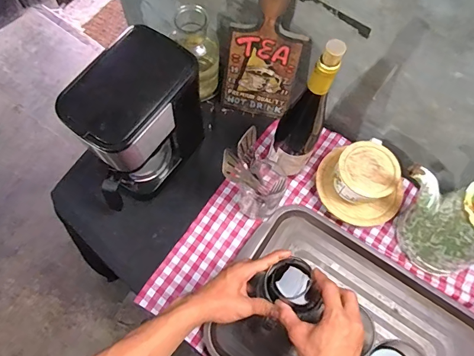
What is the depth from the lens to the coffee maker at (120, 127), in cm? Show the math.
Edges: (145, 26), (114, 210)
Physical size parallel to the image plane ≈ 31.9 cm
Size in pixels = √((145 - 114)² + (210 - 26)²) = 187 px
Focal length ≈ 390 px
Depth = focal length × physical size / size in pixels = 390 × 31.9 / 187 = 66.5 cm
